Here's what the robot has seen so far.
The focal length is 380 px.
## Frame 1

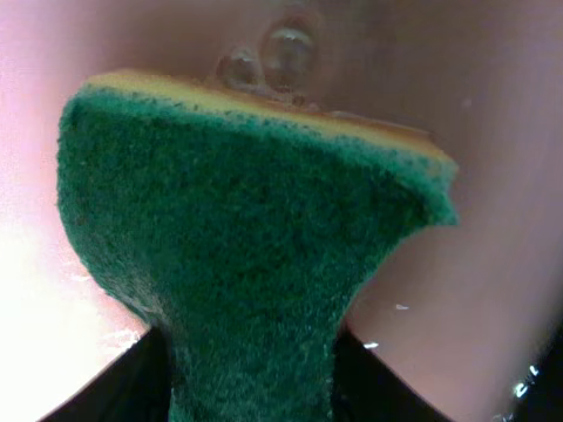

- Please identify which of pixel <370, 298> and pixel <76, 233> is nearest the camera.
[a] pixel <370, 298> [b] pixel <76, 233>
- b
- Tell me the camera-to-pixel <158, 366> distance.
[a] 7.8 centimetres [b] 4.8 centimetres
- a
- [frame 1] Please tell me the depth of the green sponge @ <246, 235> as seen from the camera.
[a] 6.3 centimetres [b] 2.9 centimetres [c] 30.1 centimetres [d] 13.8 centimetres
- a
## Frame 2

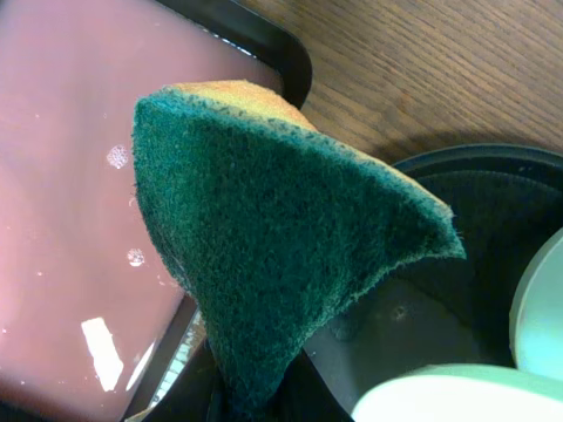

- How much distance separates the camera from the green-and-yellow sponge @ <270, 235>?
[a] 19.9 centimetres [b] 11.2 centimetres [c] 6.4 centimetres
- c
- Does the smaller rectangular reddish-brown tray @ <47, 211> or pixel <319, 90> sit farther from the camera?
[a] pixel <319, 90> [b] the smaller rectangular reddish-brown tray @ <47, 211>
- a
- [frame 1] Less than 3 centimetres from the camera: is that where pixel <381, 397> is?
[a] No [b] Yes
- a
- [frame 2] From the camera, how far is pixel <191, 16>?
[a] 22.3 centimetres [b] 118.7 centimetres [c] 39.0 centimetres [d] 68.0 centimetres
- a
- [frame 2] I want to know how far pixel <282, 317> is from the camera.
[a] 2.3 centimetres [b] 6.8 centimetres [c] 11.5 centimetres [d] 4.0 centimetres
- b
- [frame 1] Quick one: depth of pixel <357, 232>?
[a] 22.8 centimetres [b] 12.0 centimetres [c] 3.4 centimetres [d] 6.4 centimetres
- d
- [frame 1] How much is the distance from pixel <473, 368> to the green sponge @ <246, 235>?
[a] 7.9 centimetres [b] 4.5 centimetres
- a
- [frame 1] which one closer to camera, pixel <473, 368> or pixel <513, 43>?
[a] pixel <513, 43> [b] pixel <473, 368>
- a
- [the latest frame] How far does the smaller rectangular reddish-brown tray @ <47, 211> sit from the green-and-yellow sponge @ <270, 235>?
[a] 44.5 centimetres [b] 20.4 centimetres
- b
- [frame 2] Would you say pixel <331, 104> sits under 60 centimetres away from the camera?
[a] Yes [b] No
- a
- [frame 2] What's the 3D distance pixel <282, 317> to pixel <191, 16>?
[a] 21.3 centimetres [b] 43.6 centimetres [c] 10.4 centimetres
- a
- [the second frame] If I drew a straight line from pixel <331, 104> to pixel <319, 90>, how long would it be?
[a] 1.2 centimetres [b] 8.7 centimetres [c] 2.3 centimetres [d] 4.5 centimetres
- a
